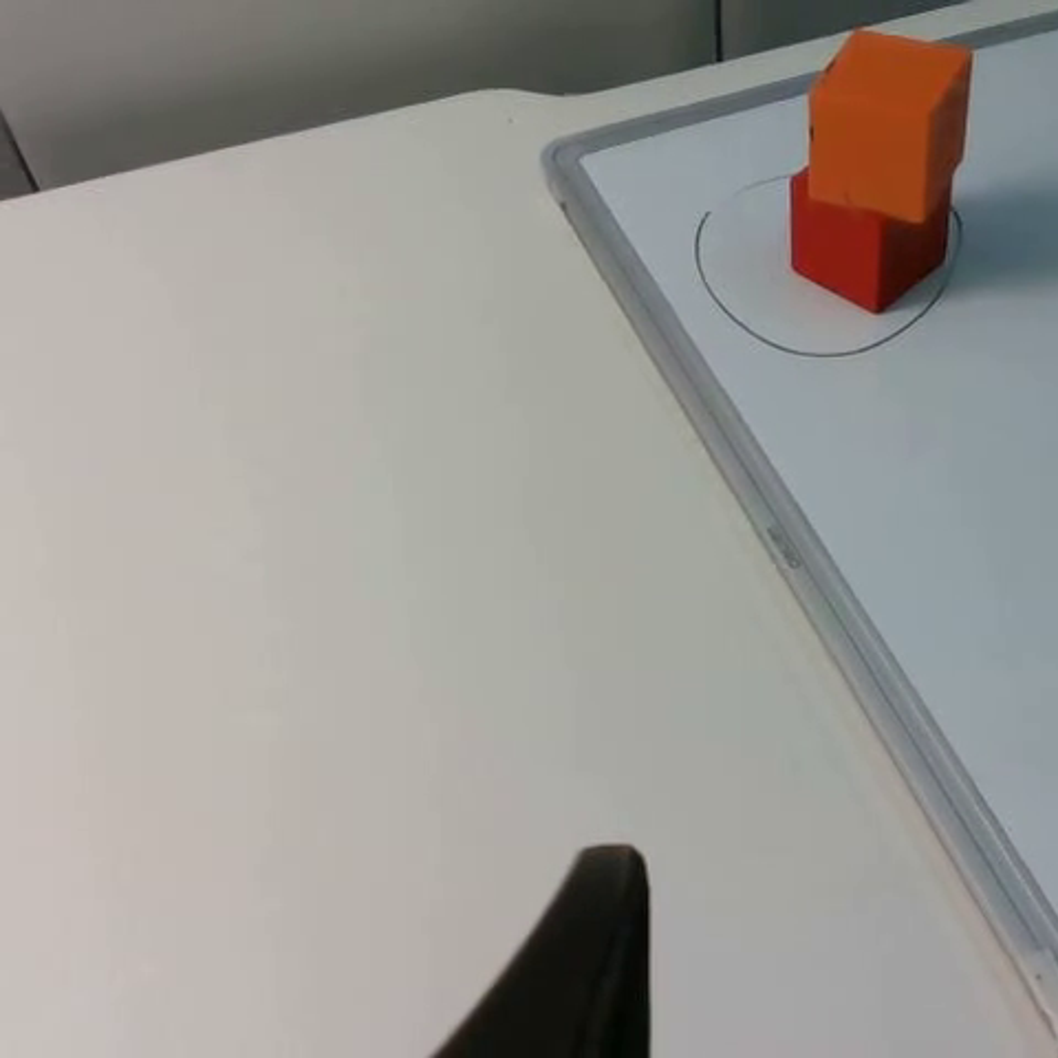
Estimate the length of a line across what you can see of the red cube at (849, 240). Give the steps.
Physical span ≈ 6.9 cm
Opposite edges: (792, 232), (945, 256)
Span in pixels = √((945 - 792)² + (256 - 232)²) = 155 px
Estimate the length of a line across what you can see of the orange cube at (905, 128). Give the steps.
Physical span ≈ 6.2 cm
Opposite edges: (809, 114), (964, 138)
Span in pixels = √((964 - 809)² + (138 - 114)²) = 157 px
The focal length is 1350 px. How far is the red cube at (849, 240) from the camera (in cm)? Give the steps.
Distance from the camera = focal length × physical span / span in pixels = 1350 × 6.9 / 155 = 60.1 cm
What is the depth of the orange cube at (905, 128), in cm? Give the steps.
Distance from the camera = focal length × physical span / span in pixels = 1350 × 6.2 / 157 = 53.3 cm
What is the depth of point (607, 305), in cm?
61.0
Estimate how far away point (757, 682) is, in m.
0.468
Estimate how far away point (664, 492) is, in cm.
53.1
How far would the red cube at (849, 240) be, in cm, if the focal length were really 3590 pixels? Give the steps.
Distance from the camera = focal length × physical span / span in pixels = 3590 × 6.9 / 155 = 159.8 cm
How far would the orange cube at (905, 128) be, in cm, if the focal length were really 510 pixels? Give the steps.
Distance from the camera = focal length × physical span / span in pixels = 510 × 6.2 / 157 = 20.1 cm
